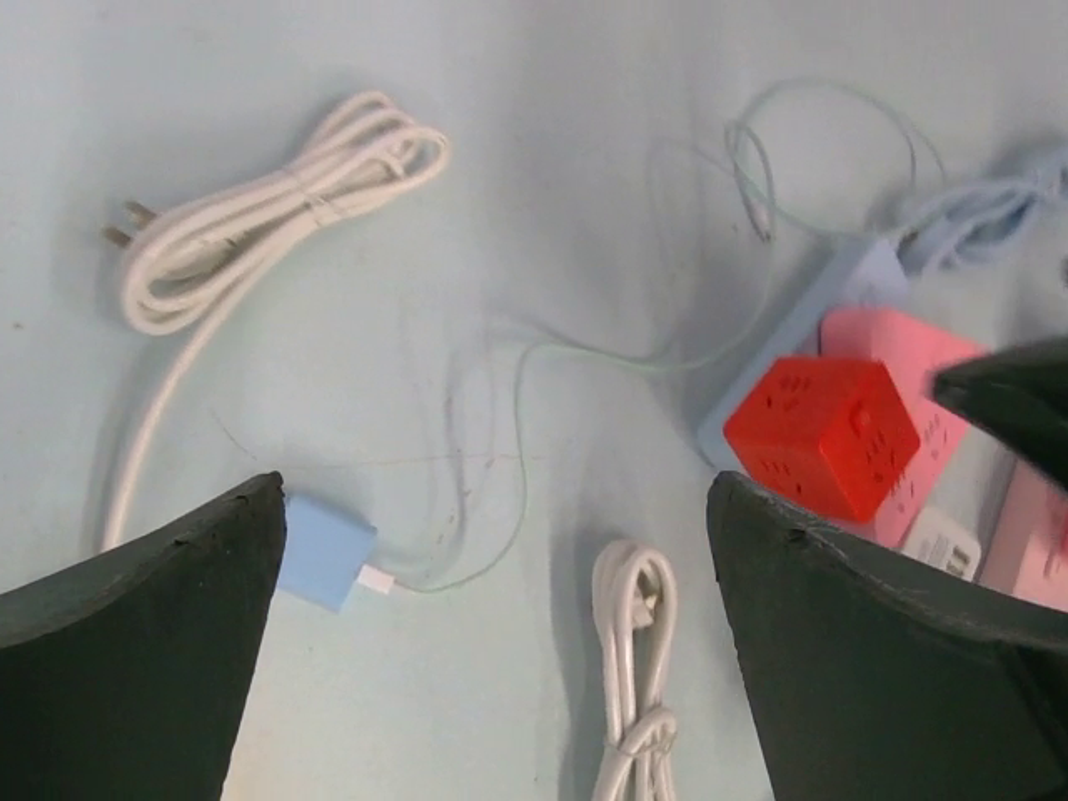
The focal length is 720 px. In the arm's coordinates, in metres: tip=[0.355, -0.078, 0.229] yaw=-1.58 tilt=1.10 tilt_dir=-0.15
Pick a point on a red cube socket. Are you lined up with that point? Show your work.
Red cube socket: pixel (818, 433)
Going straight down, the gripper lands at: (384, 530)
Error right in the picture ≈ 0.184 m
Error up in the picture ≈ 0.040 m
Picture right, in the arm's axes = (cos(yaw), sin(yaw)) = (cos(-1.58), sin(-1.58)) = (-0.009, -1.000)
Picture up, in the arm's axes = (-sin(yaw), cos(yaw)) = (1.000, -0.009)
Move = error right × picture right + error up × picture up = 0.184 × (-0.009, -1.000) + 0.040 × (1.000, -0.009) = (0.038, -0.184) m
Goal = tip + move = (0.355, -0.078) + (0.038, -0.184) = (0.393, -0.262) m
Distance to move = √(0.038² + (-0.184)²) = 0.188 m
Lined up (within 0.02 m)? 0.188 ≥ 0.02, so no
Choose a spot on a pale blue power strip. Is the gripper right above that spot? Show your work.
Pale blue power strip: pixel (863, 279)
Going straight down, the gripper lands at: (384, 530)
Error right in the picture ≈ 0.270 m
Error up in the picture ≈ 0.142 m
Picture right, in the arm's axes = (cos(yaw), sin(yaw)) = (cos(-1.58), sin(-1.58)) = (-0.009, -1.000)
Picture up, in the arm's axes = (-sin(yaw), cos(yaw)) = (1.000, -0.009)
Move = error right × picture right + error up × picture up = 0.270 × (-0.009, -1.000) + 0.142 × (1.000, -0.009) = (0.140, -0.271) m
Goal = tip + move = (0.355, -0.078) + (0.140, -0.271) = (0.495, -0.349) m
Distance to move = √(0.140² + (-0.271)²) = 0.305 m
Lined up (within 0.02 m)? 0.305 ≥ 0.02, so no
